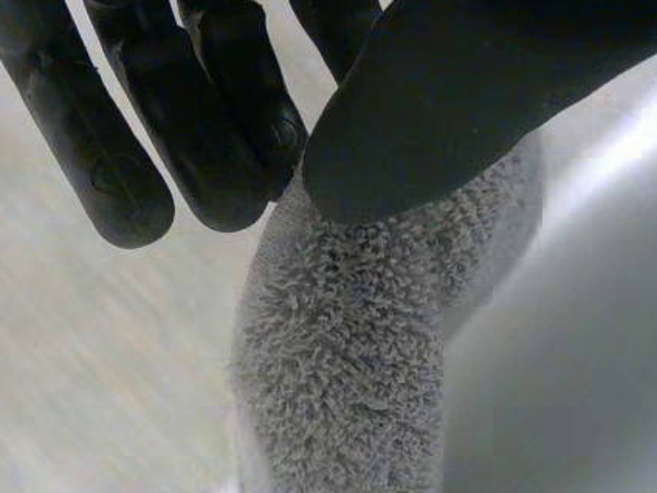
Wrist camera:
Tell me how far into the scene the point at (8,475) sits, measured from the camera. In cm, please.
approx. 56.1 centimeters
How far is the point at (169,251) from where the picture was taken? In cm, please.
approx. 60.0 centimeters
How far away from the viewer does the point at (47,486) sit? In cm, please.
approx. 57.0 centimeters
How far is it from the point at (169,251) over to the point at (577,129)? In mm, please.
approx. 488 millimeters
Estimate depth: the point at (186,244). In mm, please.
approx. 605 millimeters
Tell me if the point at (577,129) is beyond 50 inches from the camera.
no
